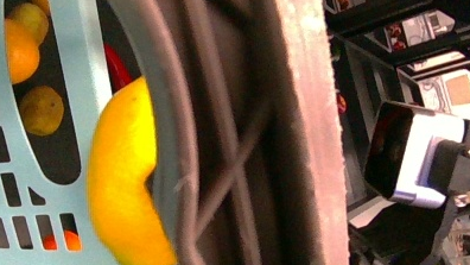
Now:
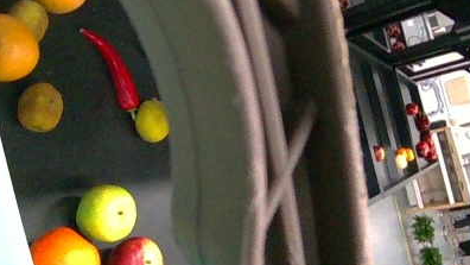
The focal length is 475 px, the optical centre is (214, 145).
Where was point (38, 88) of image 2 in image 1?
[39, 91]
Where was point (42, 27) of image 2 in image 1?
[41, 31]
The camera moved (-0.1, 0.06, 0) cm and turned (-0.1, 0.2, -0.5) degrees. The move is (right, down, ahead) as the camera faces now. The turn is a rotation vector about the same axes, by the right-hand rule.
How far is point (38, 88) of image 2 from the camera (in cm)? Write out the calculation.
Match in image 1: (39, 91)
Lens distortion: small
With the camera's turn undone = (39, 91) rotated by (0.1, -0.2, 0.5) degrees = (38, 89)
Shift in y = 89 - 88 = 1 px, too small to triangulate
Depth by eye ≈ 58.6 cm
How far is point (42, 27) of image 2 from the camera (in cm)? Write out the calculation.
Match in image 1: (41, 31)
Lens distortion: small
With the camera's turn undone = (41, 31) rotated by (0.1, -0.2, 0.5) degrees = (40, 28)
Shift in x = 40 - 42 = -2 px, too small to triangulate
Depth by eye ≈ 61.7 cm
